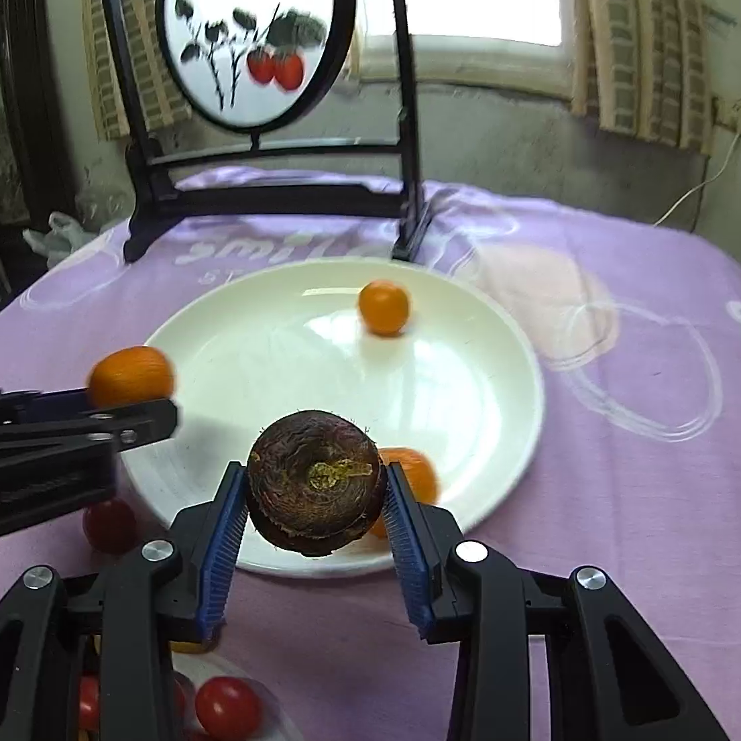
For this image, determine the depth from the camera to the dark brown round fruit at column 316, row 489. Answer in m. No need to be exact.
roughly 0.10 meters
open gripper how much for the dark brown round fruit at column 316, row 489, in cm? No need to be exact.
roughly 4 centimeters
